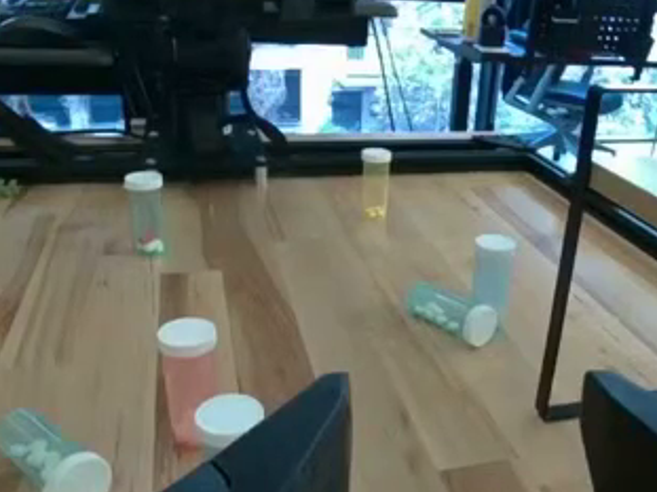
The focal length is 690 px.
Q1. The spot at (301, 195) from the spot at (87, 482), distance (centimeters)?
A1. Just about 43 cm.

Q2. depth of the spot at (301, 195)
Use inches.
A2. Looks like 27 in.

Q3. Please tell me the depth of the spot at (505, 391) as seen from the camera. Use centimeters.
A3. Its depth is about 39 cm.

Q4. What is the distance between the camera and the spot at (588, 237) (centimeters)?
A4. I'd say 61 cm.

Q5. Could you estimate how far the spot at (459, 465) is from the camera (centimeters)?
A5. Close to 33 cm.

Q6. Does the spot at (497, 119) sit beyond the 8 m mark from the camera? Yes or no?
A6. No

